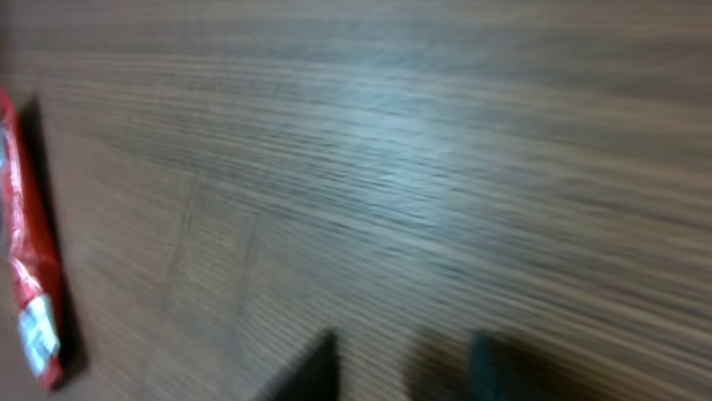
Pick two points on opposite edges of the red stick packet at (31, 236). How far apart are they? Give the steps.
True size ≈ 2.0 cm
Endpoints: (9, 240), (51, 234)
Size in pixels = sqrt((51 - 9)^2 + (240 - 234)^2) = 42 px
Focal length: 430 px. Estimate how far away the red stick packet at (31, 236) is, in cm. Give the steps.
Depth = focal length * true size / size in pixels = 430 * 2.0 / 42 = 20.5 cm
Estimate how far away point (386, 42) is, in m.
0.120
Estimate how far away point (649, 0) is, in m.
0.089
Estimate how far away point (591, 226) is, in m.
0.089
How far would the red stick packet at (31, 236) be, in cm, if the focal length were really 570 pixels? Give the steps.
Depth = focal length * true size / size in pixels = 570 * 2.0 / 42 = 27.1 cm
